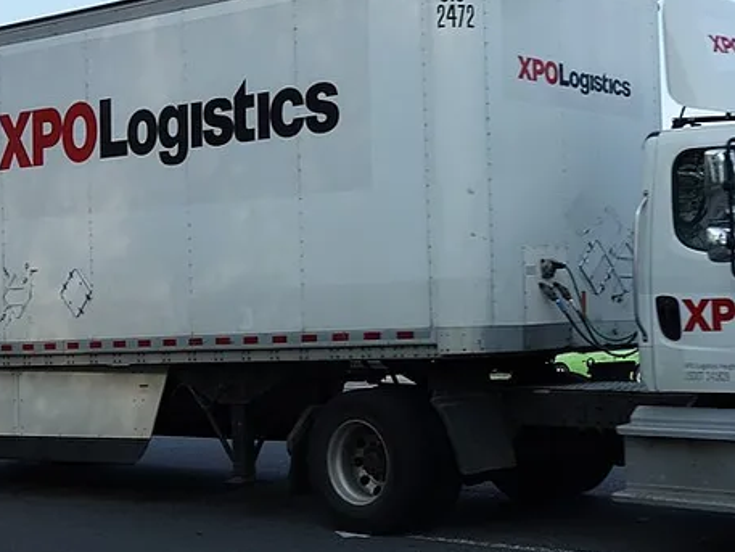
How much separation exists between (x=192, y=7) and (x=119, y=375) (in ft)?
9.93

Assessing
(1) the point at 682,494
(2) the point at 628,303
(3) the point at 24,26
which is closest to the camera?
(1) the point at 682,494

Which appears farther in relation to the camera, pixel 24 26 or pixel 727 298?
pixel 24 26

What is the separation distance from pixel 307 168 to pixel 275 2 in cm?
124

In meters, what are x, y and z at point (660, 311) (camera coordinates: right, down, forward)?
(1.82, 0.22, 9.22)

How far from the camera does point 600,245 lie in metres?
10.4

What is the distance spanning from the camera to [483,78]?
9.89 metres

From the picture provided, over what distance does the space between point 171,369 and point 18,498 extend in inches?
104

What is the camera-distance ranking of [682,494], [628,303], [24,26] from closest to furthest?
[682,494] → [628,303] → [24,26]

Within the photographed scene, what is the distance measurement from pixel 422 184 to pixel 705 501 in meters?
2.85

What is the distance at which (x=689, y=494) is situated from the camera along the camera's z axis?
8.77 m

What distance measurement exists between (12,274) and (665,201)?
624cm

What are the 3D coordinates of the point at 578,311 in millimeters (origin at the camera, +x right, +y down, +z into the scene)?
(1439, 243, 10201)

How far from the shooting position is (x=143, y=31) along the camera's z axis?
11.9m

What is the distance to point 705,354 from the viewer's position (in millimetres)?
8947

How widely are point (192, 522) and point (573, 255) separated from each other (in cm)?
373

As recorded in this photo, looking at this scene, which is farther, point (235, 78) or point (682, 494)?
point (235, 78)

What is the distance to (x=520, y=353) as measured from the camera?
10083 mm

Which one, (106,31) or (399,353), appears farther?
(106,31)

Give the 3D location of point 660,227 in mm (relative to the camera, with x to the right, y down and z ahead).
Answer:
(1812, -299, 9194)

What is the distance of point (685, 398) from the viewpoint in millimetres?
9134

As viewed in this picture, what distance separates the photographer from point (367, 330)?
1038 cm

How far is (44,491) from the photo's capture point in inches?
562
